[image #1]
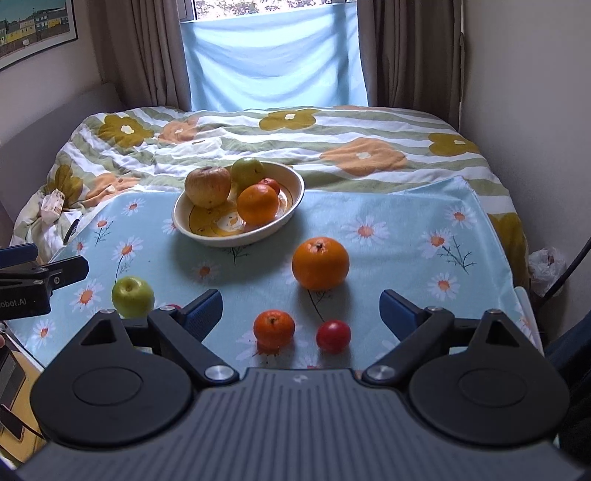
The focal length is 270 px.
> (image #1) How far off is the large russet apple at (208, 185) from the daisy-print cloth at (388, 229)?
About 26.4 cm, straight-line.
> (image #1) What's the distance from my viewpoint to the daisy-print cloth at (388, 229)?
That's 36.5 cm.
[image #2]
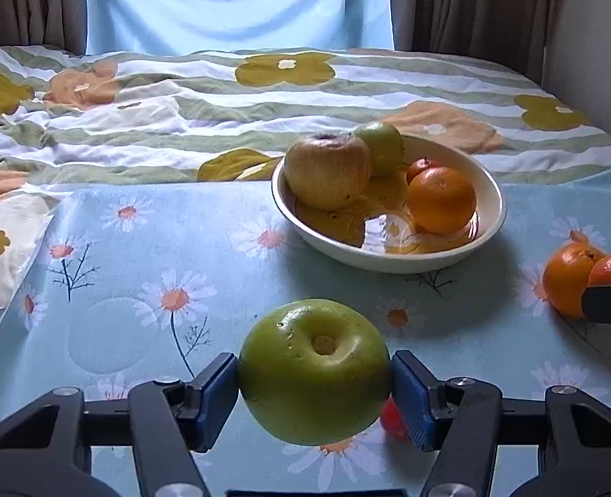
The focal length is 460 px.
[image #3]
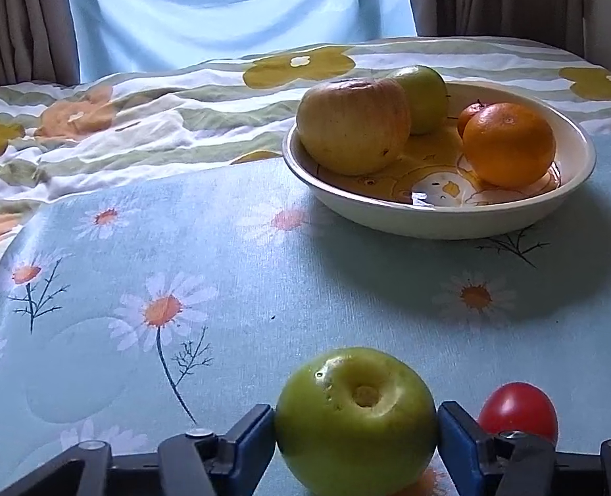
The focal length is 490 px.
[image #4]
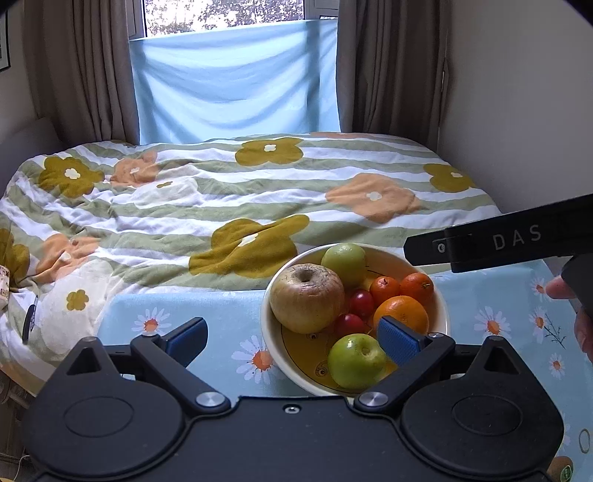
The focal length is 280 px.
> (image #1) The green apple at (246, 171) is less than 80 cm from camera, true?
yes
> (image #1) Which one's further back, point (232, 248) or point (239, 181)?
The more distant is point (239, 181).
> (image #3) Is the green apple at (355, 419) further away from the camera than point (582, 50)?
no
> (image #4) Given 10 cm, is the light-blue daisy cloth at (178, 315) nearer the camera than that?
no
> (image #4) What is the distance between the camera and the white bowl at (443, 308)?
About 26.9 cm.
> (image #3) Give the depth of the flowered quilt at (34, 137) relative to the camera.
Depth: 111.2 cm.
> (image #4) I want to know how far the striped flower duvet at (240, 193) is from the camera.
85.9 cm, roughly.
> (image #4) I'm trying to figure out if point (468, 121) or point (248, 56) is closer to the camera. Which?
Point (468, 121) is nearer.
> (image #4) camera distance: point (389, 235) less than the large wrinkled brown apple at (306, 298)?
no
